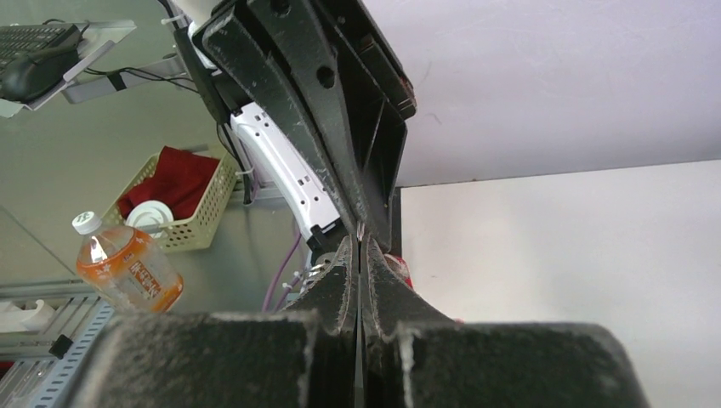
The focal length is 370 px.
1. Would shoving the basket at (186, 234) rightward bring it closer to the middle of the picture?
yes
2. Which thirds line could the basket at (186, 234) reach without crossing the centre of the frame: right or left?
left
